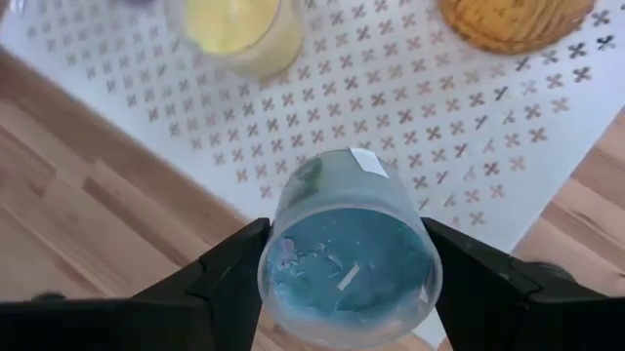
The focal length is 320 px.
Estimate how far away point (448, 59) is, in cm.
15.2
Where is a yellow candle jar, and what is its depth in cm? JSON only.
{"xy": [246, 32], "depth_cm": 12.9}
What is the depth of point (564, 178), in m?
0.144
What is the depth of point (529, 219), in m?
0.148
